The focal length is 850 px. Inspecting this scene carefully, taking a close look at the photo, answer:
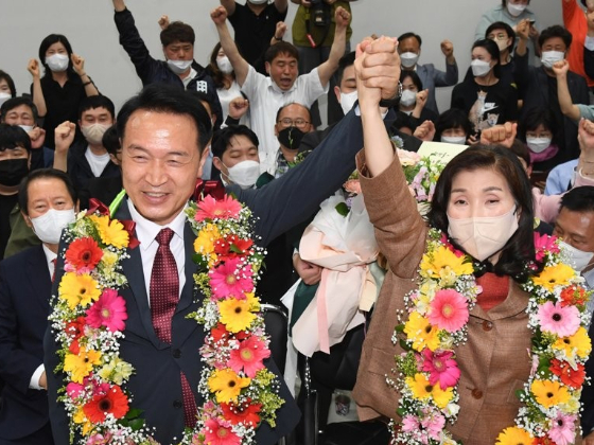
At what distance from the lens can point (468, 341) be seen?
8.91 feet

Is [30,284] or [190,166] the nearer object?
[190,166]

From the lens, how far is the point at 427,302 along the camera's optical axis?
270cm

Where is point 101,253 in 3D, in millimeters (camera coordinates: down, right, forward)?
(92, -577, 2500)

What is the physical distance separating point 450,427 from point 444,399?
0.13 m

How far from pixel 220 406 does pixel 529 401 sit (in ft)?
3.24

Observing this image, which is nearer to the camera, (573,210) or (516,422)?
(516,422)

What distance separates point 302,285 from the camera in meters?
3.86

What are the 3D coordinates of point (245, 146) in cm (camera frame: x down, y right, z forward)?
(-50, -34, 558)

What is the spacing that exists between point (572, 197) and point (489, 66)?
4.07 m

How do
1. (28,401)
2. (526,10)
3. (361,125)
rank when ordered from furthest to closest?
(526,10)
(28,401)
(361,125)

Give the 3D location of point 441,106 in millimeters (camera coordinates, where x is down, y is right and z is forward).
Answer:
(-1291, 1610, 9430)

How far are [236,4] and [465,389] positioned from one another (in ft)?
21.1

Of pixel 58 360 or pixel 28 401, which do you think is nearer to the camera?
pixel 58 360

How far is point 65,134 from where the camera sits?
537cm

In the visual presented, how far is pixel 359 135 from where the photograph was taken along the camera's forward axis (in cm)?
239

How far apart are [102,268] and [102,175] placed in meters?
4.07

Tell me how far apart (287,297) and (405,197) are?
153 cm

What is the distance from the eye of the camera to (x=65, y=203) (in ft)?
13.5

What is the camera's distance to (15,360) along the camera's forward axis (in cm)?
359

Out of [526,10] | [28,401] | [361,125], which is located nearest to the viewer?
[361,125]

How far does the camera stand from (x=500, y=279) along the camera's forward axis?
2768mm

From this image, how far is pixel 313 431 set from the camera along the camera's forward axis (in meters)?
4.05
